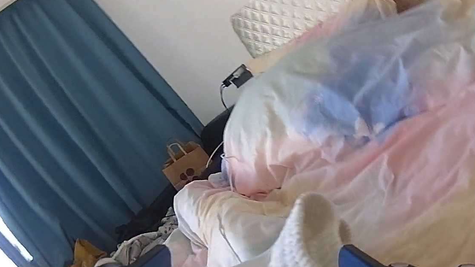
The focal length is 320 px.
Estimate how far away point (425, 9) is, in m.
0.540
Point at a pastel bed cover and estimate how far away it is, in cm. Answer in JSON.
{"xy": [437, 127], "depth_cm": 42.3}
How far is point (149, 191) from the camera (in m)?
1.930
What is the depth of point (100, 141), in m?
1.812
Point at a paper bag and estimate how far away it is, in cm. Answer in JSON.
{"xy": [188, 160], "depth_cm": 177.1}
